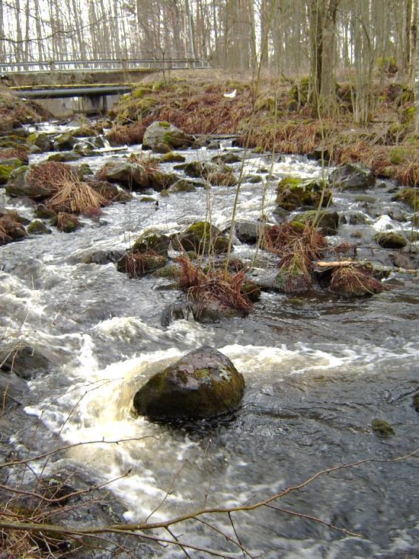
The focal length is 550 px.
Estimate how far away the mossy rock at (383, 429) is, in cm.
461.7
